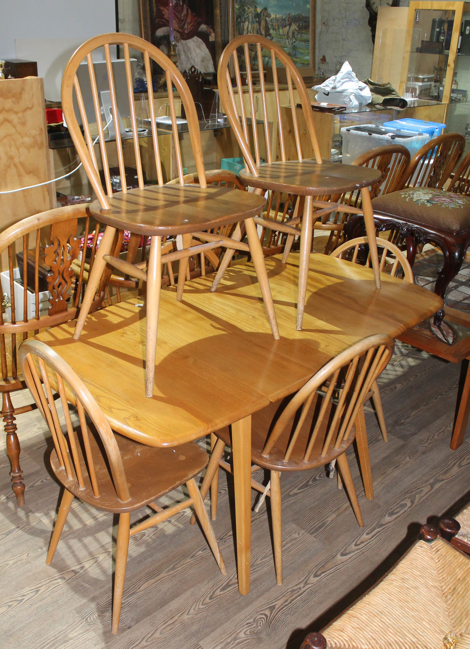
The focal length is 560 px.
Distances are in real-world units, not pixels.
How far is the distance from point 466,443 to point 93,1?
14.5 ft

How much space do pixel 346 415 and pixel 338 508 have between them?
587 millimetres

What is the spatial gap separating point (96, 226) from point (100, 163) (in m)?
1.35

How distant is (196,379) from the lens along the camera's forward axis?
1.42 meters

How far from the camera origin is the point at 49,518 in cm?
186

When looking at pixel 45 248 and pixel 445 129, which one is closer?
pixel 45 248

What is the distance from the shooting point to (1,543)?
5.76ft

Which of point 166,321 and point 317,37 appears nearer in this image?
point 166,321

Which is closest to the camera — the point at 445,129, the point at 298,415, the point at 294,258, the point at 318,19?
the point at 298,415

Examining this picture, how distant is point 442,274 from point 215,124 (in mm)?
1574

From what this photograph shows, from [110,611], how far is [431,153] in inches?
110

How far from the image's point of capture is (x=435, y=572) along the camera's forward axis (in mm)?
1316

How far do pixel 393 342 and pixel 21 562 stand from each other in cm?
128

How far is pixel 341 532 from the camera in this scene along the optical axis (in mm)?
1856

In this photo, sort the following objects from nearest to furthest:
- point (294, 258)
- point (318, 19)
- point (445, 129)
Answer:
1. point (294, 258)
2. point (445, 129)
3. point (318, 19)

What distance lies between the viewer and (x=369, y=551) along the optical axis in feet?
5.86

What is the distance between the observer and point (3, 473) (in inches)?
79.6

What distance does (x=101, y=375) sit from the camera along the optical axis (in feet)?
4.69

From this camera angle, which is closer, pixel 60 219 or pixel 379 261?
pixel 60 219

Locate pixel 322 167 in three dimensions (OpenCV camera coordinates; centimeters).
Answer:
(30, -54, 194)

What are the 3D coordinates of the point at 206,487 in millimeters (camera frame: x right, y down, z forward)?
(-92, 524, 1807)

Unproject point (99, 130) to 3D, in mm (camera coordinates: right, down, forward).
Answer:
(-360, -515, 1492)

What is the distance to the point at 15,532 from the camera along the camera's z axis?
1.80 m
